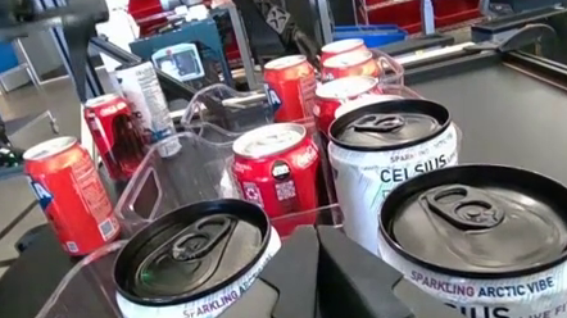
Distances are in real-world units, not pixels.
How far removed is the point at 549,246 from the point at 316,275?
0.225 feet

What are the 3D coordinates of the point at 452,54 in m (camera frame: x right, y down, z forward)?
(0.326, -0.202, 0.807)

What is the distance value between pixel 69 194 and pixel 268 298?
0.414m

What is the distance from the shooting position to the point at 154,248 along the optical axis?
0.465 feet

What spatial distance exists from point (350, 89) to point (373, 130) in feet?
0.580

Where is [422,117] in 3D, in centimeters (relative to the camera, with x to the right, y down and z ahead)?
(6.4, -1.9, 19.1)

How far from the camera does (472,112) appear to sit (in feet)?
1.921

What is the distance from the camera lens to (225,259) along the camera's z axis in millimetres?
127

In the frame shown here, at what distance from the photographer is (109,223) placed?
0.459 meters

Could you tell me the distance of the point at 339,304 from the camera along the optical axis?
0.261 feet

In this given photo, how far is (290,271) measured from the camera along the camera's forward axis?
3.00 inches

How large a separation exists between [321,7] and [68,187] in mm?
3048

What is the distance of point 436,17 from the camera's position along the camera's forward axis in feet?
12.024

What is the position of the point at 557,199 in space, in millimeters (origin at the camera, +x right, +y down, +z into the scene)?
(79, 12, 120)

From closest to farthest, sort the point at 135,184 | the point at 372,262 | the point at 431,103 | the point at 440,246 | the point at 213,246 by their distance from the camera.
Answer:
the point at 372,262
the point at 440,246
the point at 213,246
the point at 431,103
the point at 135,184

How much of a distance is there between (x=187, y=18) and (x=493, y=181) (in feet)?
11.245

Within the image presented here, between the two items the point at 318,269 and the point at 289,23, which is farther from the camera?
the point at 289,23

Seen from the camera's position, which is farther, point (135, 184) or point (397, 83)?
point (397, 83)

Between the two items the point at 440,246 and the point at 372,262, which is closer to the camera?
the point at 372,262

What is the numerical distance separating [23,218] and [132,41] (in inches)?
60.03

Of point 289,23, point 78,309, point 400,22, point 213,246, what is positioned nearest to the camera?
point 213,246

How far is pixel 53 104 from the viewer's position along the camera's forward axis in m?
4.118

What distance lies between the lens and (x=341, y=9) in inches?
151.04
